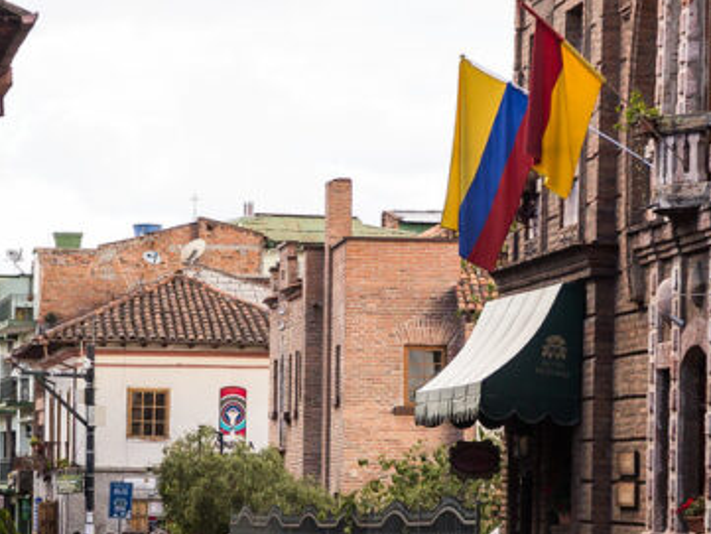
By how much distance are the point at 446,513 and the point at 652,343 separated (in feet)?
31.8

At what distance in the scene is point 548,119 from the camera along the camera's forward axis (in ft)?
85.0

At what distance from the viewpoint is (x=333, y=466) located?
67.5 metres

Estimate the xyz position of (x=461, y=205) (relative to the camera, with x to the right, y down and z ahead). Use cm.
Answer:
(121, -69, 2829)

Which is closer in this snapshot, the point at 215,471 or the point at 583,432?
the point at 583,432

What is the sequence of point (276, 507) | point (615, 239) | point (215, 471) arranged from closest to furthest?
point (615, 239)
point (276, 507)
point (215, 471)

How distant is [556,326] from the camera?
29112 millimetres

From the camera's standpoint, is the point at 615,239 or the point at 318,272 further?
the point at 318,272

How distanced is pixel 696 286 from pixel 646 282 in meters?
1.63

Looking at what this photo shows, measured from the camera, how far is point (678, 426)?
26.1 metres

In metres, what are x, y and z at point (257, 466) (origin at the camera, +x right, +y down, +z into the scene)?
(-2.49, 5.02, 62.62)

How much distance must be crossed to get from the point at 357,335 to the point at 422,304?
201 cm

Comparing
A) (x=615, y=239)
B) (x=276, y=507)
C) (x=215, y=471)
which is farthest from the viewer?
(x=215, y=471)

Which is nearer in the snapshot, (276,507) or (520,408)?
(520,408)

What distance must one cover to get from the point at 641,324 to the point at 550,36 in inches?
142

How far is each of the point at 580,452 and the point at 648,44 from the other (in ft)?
16.0

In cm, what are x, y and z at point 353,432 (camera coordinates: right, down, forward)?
(-5, 440, 6608)

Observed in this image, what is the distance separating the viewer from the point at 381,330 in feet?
219

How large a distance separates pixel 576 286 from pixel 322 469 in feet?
133

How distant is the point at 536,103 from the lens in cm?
2607

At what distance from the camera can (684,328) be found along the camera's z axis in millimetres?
25937

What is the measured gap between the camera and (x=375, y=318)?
66.8 metres

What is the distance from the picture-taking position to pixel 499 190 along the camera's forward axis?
27.4 meters
